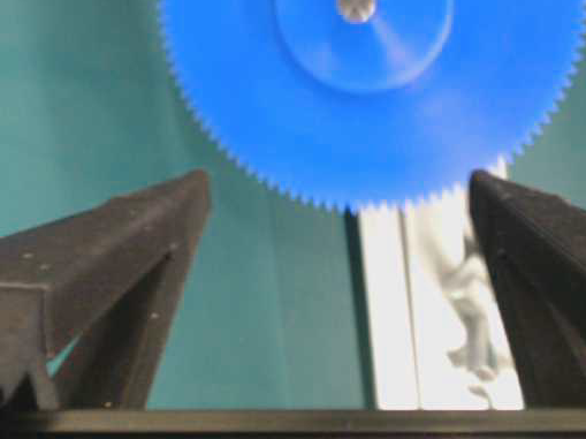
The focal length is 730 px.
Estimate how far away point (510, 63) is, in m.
0.259
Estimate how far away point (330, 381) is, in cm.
32.7
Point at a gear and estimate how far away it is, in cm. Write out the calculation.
Position in the image: (374, 42)
Edge pixels: (167, 47), (581, 47)
Apparent span = 581 - 167 = 414 px
Physical span ≈ 15.1 cm
Depth = focal length * physical span / apparent span = 730 * 15.1 / 414 = 26.6 cm
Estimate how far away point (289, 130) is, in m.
0.274
